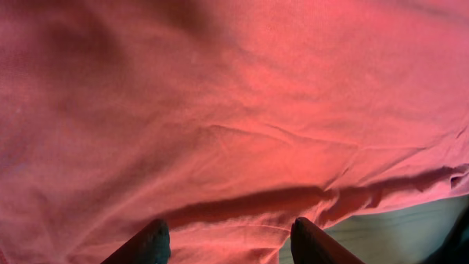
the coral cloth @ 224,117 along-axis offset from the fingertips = 4 inches
